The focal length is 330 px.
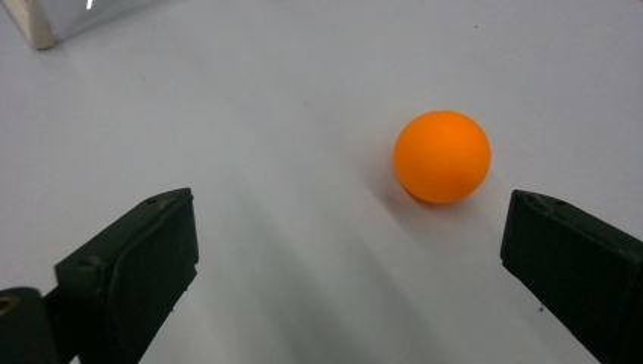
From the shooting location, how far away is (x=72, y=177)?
0.152 meters

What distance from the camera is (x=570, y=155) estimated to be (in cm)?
16.6

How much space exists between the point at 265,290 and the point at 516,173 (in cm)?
13.1

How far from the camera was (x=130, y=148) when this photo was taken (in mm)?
160

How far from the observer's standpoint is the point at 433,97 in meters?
0.179

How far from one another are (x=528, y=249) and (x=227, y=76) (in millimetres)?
161

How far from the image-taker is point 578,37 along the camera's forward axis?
204 mm

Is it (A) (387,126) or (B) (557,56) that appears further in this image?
(B) (557,56)

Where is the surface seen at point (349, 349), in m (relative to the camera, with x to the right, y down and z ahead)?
(0.011, 0.064, 0.125)

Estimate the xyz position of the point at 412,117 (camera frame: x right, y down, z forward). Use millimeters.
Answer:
(49, -34, 173)

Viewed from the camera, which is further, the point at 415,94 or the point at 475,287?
the point at 415,94

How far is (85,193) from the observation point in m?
0.149

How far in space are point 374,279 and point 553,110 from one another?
0.138 metres

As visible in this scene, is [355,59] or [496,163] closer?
[496,163]

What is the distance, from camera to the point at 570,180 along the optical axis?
0.159 m

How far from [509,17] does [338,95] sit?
0.131 meters

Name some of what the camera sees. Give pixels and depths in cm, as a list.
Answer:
- bag (38, 23): 17.4 cm

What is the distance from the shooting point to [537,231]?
0.083 m
